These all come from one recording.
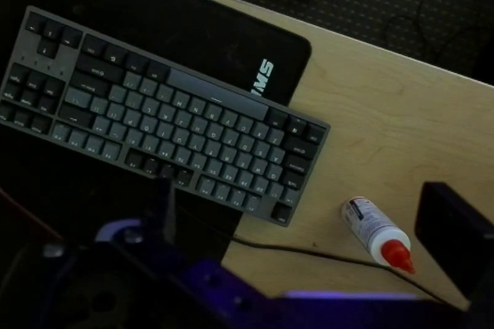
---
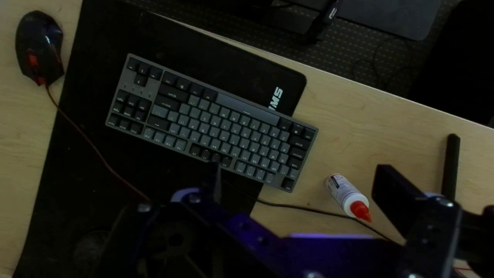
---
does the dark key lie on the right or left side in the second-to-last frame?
left
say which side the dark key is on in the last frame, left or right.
left
